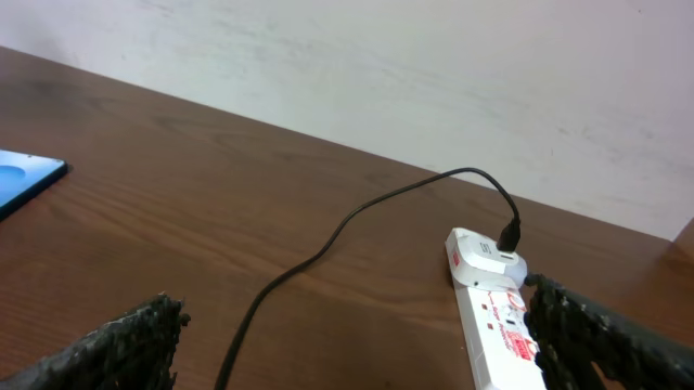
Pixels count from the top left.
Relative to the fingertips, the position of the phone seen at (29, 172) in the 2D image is higher.
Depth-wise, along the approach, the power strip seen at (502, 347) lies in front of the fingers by 13.8 cm.
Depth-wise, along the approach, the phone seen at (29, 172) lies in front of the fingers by 25.1 cm.
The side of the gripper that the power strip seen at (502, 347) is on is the right.
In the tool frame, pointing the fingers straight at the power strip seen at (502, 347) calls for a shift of 12.9 cm to the right and 16.3 cm down.
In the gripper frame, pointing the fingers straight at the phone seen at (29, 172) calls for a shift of 31.6 cm to the left and 5.5 cm down.
